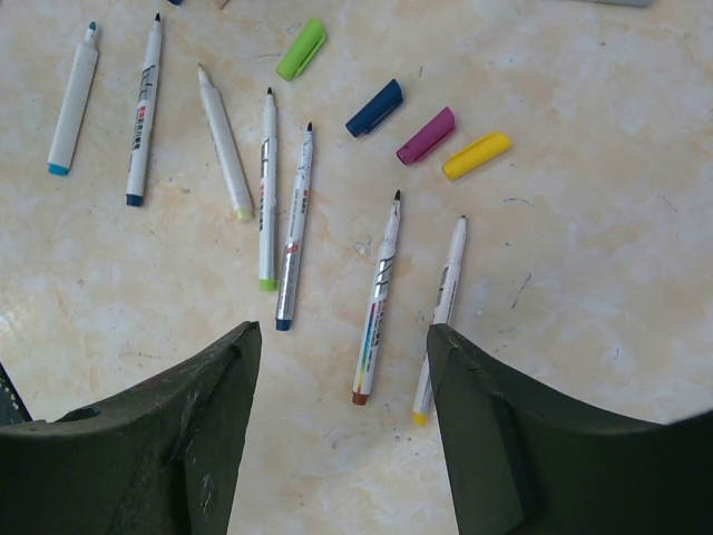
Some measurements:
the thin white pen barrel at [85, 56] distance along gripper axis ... 23.1 centimeters
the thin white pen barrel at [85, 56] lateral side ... left
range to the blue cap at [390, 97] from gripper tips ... 17.9 centimeters
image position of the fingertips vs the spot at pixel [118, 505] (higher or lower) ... higher
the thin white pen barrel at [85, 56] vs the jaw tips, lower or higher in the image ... higher
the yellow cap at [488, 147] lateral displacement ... right 8.4 centimeters
